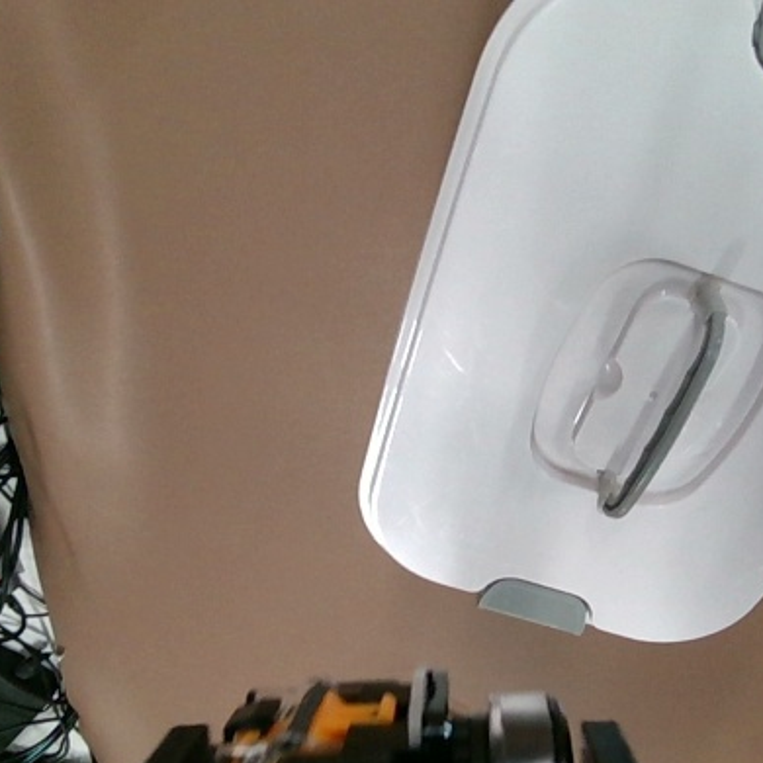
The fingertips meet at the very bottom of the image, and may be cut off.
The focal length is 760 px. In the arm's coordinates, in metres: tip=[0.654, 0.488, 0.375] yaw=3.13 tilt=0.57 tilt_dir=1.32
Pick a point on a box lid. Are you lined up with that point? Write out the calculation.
Box lid: at (499, 353)
Where the gripper would land: (487, 303)
Gap right in the picture ≈ 0.006 m
Gap up in the picture ≈ -0.025 m
Picture right, in the arm's axes = (cos(yaw), sin(yaw)) = (cos(3.13), sin(3.13)) = (-1.000, 0.012)
Picture up, in the arm's axes = (-sin(yaw), cos(yaw)) = (-0.012, -1.000)
Move = gap right · picture right + gap up · picture up = 0.006 · (-1.000, 0.012) + (-0.025) · (-0.012, -1.000) = (-0.006, 0.025) m
New position = tip + move = (0.654, 0.488) + (-0.006, 0.025) = (0.648, 0.513) m
Length of the move = √((-0.006)² + 0.025²) = 0.026 m
Lined up (within 0.02 m)? 0.026 ≥ 0.02, so no
